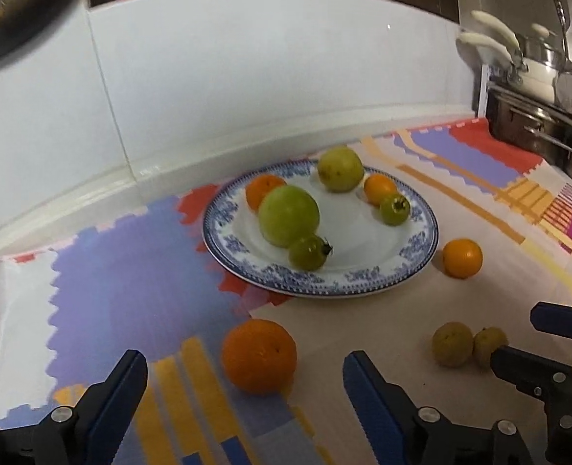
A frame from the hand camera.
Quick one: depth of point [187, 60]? about 10.5 inches
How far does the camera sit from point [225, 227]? about 10.2 inches
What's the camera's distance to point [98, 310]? about 7.8 inches
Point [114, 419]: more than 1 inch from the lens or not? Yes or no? yes
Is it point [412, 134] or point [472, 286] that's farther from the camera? point [412, 134]
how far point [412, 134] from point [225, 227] about 14.7 inches
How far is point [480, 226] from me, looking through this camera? about 10.6 inches
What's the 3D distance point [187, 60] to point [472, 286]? about 13.2 inches
